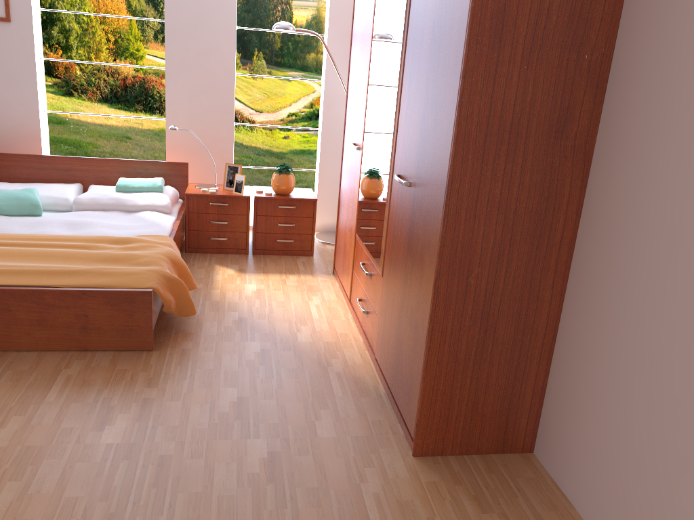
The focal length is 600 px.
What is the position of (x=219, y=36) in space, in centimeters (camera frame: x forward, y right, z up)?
(445, -95, 165)

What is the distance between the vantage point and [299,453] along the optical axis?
212cm

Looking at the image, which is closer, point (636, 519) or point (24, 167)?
point (636, 519)

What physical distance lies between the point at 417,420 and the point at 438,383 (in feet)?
0.51

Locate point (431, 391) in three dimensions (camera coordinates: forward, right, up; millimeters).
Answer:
(2077, 292, -453)

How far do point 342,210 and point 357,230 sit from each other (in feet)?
1.74

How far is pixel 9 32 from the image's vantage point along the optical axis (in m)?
4.22

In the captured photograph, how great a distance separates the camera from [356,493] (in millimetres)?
1940

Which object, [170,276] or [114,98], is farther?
[114,98]

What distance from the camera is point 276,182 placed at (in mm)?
4199

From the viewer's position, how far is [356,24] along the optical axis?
343 cm

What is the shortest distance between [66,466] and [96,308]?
0.86 metres

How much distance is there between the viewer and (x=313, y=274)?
3.97 metres

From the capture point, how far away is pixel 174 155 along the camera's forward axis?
465cm

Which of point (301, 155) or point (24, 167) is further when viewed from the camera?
point (301, 155)

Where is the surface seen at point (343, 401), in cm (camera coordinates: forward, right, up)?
(247, -1, -58)

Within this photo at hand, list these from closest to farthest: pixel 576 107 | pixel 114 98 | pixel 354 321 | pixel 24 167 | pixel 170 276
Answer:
pixel 576 107 < pixel 170 276 < pixel 354 321 < pixel 24 167 < pixel 114 98

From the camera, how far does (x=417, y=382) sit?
2.13 metres

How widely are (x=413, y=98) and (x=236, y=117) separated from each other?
15.3 ft

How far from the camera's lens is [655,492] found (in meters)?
1.59

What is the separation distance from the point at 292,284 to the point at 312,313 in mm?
474

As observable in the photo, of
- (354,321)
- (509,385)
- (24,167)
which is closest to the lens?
(509,385)

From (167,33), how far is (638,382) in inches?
157
